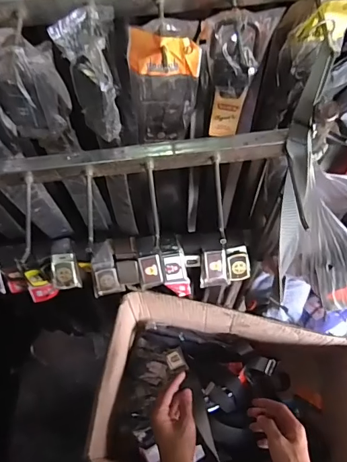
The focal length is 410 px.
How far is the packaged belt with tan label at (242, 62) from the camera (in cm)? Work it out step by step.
Endpoints: (261, 10), (212, 137)
Actual size ≈ 14.8 cm
Size in the image = sqrt((261 - 212)^2 + (137 - 10)^2) = 136 px
Distance from the camera = focal length * actual size / size in the image = 410 * 14.8 / 136 = 44.6 cm
